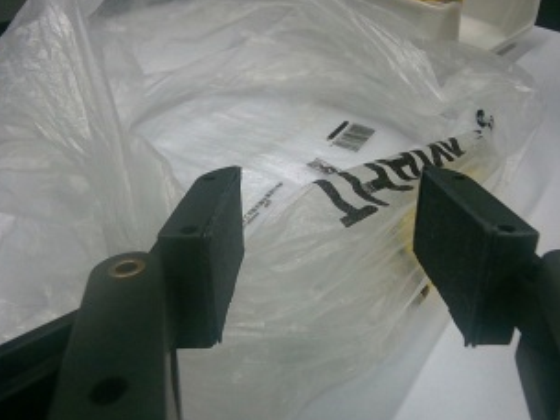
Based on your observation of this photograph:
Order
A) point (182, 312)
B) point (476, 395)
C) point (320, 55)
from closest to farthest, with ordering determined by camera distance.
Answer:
point (182, 312)
point (476, 395)
point (320, 55)

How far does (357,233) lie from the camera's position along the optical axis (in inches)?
5.47

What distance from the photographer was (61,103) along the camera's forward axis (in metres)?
0.095

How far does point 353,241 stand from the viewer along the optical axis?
0.138 m

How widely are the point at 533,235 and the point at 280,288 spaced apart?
2.94 inches

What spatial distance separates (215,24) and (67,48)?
22.1 cm

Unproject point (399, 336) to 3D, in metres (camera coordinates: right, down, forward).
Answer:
(0.056, 0.059, 0.182)

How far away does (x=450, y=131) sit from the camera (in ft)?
0.881

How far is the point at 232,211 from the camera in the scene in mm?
99

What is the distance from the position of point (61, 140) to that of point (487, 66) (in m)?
0.303

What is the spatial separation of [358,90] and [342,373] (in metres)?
0.230

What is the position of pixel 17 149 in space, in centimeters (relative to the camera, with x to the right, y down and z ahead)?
(-6.0, -1.4, 9.3)

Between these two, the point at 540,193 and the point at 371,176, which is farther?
the point at 540,193

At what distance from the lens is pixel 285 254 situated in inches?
5.20

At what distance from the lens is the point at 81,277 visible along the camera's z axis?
178mm

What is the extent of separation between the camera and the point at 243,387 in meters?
0.105

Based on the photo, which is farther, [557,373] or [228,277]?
[228,277]

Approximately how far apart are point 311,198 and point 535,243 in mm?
84

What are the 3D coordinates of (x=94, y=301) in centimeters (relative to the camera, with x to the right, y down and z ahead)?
(-3.1, 1.5, 6.8)

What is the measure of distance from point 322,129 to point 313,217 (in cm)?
17.6

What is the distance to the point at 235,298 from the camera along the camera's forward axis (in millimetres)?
123

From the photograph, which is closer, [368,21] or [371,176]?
[371,176]

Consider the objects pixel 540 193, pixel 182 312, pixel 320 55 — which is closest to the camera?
pixel 182 312
